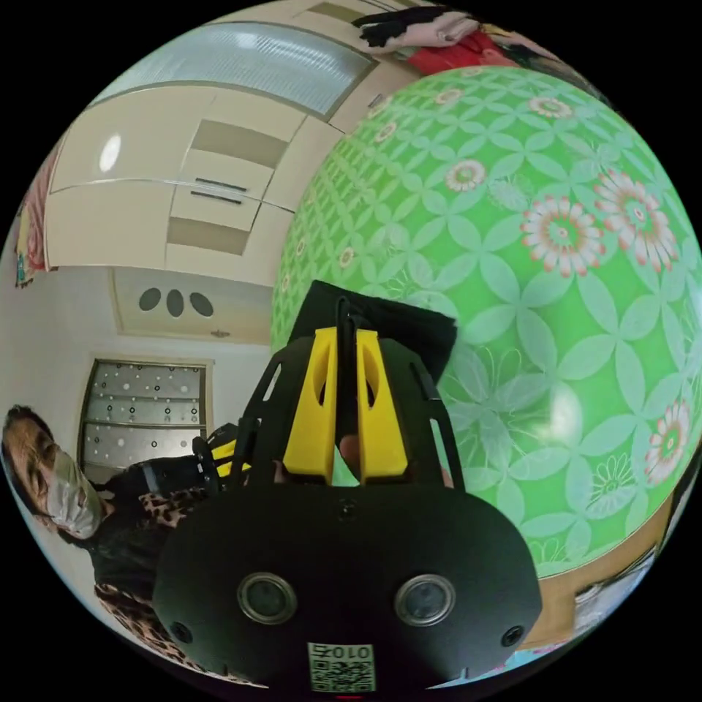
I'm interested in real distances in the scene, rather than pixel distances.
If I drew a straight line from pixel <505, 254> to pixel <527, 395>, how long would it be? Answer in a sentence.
That's roughly 13.4 centimeters.
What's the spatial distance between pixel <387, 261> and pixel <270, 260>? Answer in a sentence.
That's roughly 96.7 centimeters.
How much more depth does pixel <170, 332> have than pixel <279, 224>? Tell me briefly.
About 92.5 centimeters.
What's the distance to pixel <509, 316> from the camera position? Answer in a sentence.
The camera is 15.1 centimeters from pixel <509, 316>.
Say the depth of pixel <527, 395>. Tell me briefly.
Roughly 13.6 centimeters.
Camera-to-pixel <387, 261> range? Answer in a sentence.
The depth is 27.4 centimeters.
